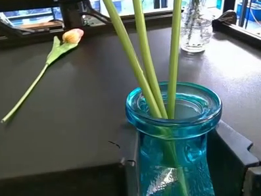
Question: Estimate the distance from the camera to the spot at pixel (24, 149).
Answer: 0.272 meters

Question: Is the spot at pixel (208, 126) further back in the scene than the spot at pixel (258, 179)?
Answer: Yes

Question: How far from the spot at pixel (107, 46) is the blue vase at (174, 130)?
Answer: 0.455 meters

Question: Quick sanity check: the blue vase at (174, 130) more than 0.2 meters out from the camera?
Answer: No

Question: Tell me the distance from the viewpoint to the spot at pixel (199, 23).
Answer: 0.415 meters

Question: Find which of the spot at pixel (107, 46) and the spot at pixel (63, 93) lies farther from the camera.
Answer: The spot at pixel (107, 46)

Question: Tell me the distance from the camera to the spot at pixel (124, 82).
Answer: 0.380 meters

